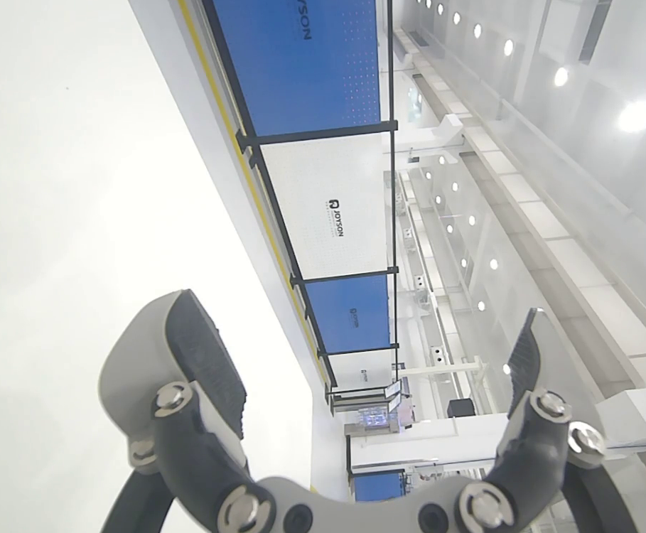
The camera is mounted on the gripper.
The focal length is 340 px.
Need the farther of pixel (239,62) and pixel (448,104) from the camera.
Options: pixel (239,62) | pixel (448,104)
pixel (448,104)
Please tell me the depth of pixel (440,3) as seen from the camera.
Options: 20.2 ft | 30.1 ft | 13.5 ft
30.1 ft
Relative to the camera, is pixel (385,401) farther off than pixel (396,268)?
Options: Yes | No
Yes
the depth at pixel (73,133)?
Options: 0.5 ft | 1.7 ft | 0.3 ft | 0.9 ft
0.9 ft
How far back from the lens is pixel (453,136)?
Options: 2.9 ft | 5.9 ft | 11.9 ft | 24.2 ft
24.2 ft
